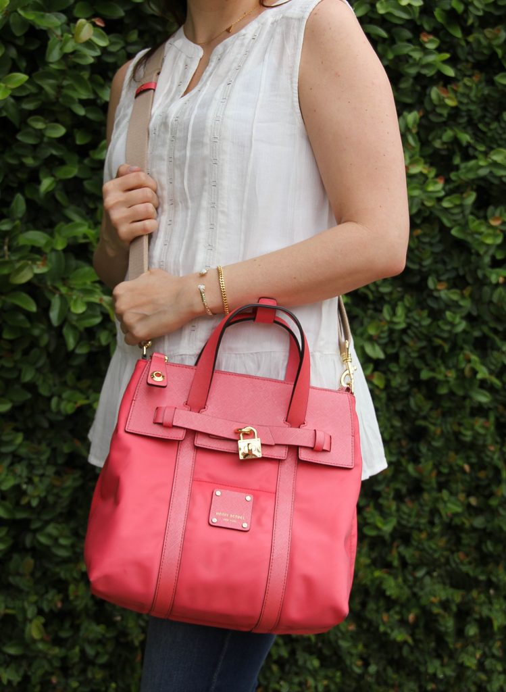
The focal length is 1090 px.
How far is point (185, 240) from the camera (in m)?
1.263
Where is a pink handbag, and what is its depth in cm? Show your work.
Pixel: (225, 478)
Endpoints: (159, 51), (250, 628)
Apparent size = √((250 - 159)² + (628 - 51)²) = 584 px
Physical size ≈ 62.2 cm
Distance from the camera = focal length · physical size / apparent size = 1090 · 62.2 / 584 = 116.1 cm
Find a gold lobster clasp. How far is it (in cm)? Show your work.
Pixel: (347, 369)
Endpoints: (346, 339), (352, 393)
Apparent size = √((352 - 346)² + (393 - 339)²) = 54 px
Physical size ≈ 6.4 cm
Distance from the camera = focal length · physical size / apparent size = 1090 · 6.4 / 54 = 129.2 cm
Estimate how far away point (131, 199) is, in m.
1.296
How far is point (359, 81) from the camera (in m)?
1.180
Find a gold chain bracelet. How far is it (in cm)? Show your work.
Pixel: (223, 290)
Endpoints: (219, 265), (227, 314)
Apparent size = √((227 - 219)² + (314 - 265)²) = 50 px
Physical size ≈ 5.5 cm
Distance from the camera = focal length · physical size / apparent size = 1090 · 5.5 / 50 = 119.9 cm
